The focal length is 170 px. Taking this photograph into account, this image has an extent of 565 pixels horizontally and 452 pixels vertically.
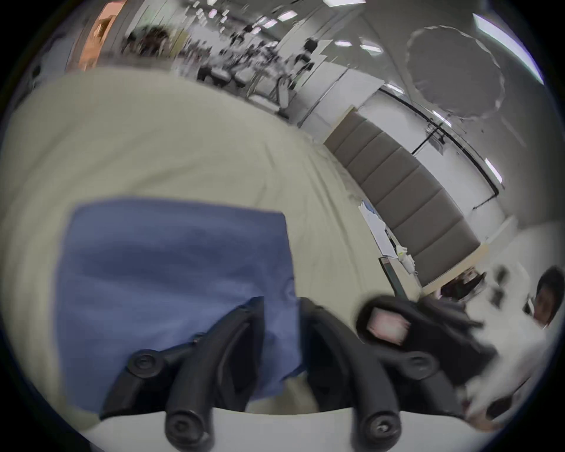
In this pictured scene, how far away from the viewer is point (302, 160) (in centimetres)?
53.9

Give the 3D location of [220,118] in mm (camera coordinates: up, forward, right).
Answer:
(311, 392, -179)

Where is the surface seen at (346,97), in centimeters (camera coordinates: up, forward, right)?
(221.8, 216.7, 109.3)

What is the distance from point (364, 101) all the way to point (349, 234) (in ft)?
8.807

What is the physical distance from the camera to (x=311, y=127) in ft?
9.243

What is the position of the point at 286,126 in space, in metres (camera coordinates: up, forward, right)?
(0.552, 0.815, 0.022)

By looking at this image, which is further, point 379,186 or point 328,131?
point 328,131

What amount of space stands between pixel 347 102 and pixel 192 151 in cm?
300.6

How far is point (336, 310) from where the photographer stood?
21.7cm

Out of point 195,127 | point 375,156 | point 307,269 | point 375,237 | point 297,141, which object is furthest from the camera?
point 375,156

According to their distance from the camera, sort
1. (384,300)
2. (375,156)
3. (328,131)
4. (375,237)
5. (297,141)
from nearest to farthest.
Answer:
(384,300)
(375,237)
(297,141)
(375,156)
(328,131)

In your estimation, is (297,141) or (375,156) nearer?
(297,141)

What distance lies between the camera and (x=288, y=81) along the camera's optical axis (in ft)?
5.891

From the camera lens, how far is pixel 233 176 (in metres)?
0.264

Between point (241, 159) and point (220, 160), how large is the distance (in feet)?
0.181

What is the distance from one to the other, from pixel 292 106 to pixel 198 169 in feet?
13.768

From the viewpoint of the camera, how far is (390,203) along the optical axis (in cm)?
72.3

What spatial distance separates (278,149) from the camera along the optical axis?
0.473m

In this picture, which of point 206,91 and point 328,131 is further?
point 328,131

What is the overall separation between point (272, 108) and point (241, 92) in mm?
2179

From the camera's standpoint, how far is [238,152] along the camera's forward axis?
1.059 feet

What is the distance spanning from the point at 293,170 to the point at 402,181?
0.617 metres

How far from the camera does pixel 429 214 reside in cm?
56.0
